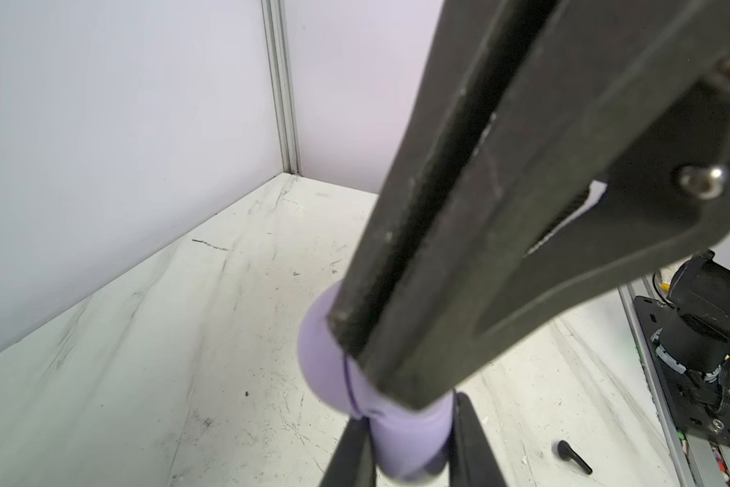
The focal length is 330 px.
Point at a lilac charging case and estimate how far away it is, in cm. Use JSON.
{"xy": [323, 359], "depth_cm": 7.8}
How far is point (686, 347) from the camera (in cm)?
39.5
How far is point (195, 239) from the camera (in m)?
0.557
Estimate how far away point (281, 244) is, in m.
0.563
